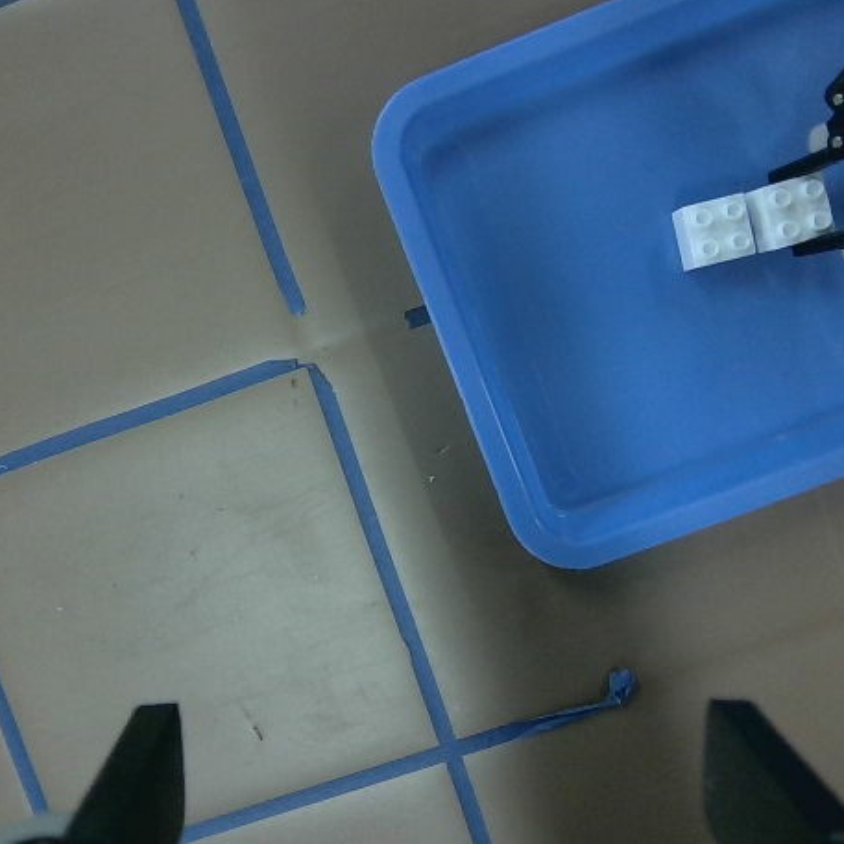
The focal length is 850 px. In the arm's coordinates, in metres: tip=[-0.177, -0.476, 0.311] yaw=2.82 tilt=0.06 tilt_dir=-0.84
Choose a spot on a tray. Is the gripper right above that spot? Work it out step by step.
Tray: pixel (649, 401)
Spot straight below the gripper: (432, 462)
Offset right in the picture ~ 0.119 m
Offset up in the picture ~ 0.033 m
Picture right, in the arm's axes = (cos(yaw), sin(yaw)) = (cos(2.82), sin(2.82)) = (-0.949, 0.316)
Picture up, in the arm's axes = (-sin(yaw), cos(yaw)) = (-0.316, -0.949)
Move = offset right * picture right + offset up * picture up = 0.119 * (-0.949, 0.316) + 0.033 * (-0.316, -0.949) = (-0.123, 0.006) m
Goal = tip + move = (-0.177, -0.476) + (-0.123, 0.006) = (-0.300, -0.470) m
Length of the move = sqrt((-0.123)**2 + 0.006**2) = 0.123 m
Lined up (within 0.02 m)? 0.123 >= 0.02, so no
